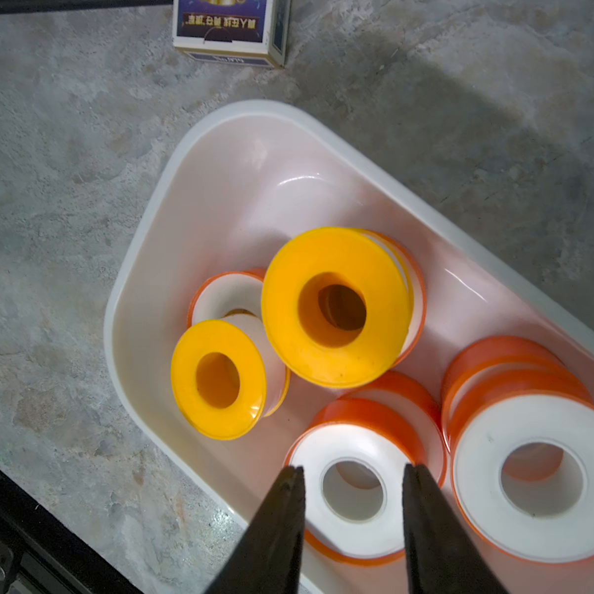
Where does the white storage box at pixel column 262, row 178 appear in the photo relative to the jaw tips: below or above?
Above.
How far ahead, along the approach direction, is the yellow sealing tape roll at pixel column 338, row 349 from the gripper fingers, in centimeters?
4.8 centimeters.
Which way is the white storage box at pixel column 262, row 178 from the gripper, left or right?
Left.
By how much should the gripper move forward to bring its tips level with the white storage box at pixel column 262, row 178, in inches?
5.3 inches.
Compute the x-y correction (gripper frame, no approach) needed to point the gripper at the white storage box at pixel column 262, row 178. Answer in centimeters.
4.9 centimeters to the left and 5.8 centimeters up.
